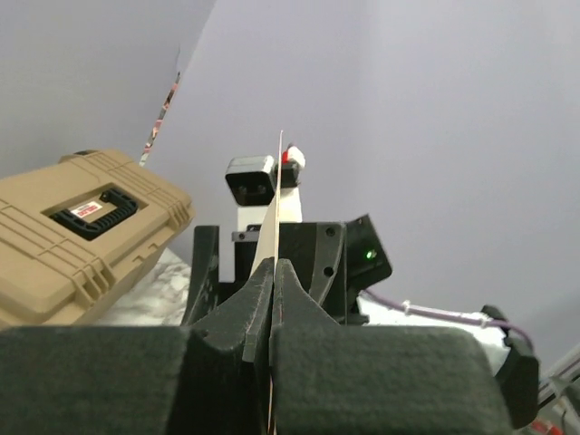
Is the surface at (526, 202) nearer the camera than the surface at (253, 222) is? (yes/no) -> No.
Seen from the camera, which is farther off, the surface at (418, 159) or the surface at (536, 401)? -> The surface at (418, 159).
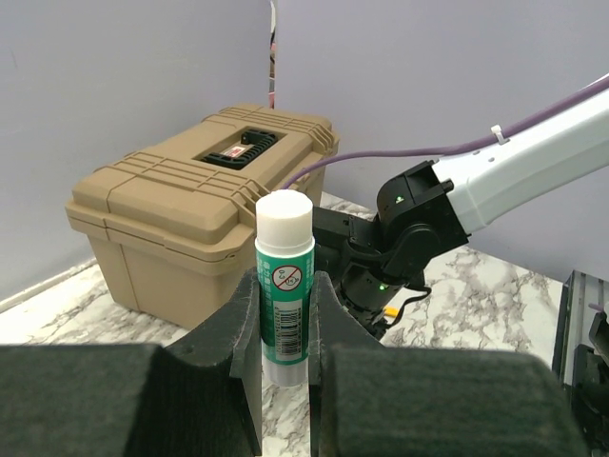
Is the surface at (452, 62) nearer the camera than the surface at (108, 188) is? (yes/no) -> No.
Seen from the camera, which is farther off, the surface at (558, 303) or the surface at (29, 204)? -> The surface at (558, 303).
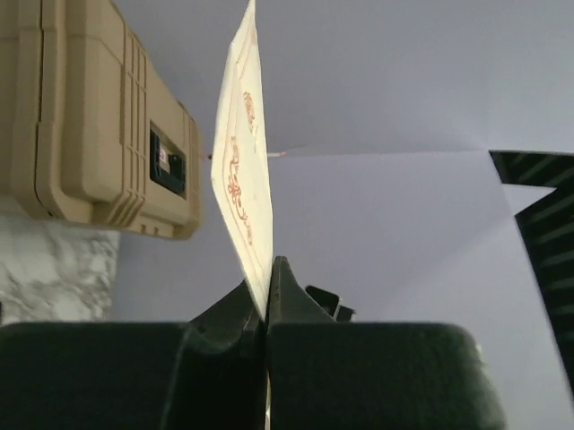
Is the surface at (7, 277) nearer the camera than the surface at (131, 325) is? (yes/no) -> No.
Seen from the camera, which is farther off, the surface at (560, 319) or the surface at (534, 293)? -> The surface at (560, 319).
